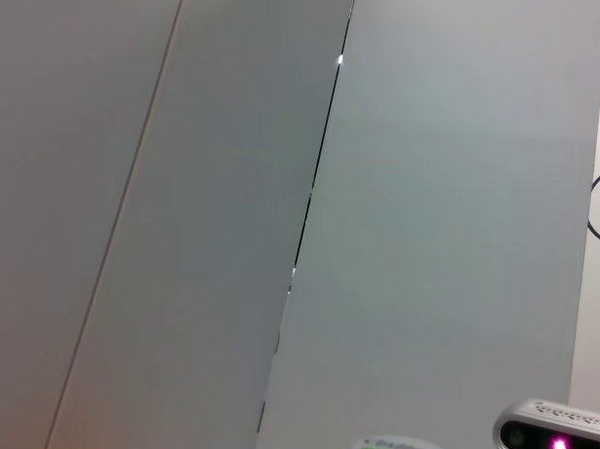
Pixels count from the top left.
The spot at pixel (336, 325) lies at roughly 88 centimeters from the camera.
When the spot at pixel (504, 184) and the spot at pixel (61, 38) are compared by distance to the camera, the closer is the spot at pixel (61, 38).
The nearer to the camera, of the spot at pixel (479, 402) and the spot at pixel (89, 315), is the spot at pixel (89, 315).
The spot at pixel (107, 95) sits 53 centimeters from the camera.
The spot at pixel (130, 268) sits 58 centimeters from the camera.
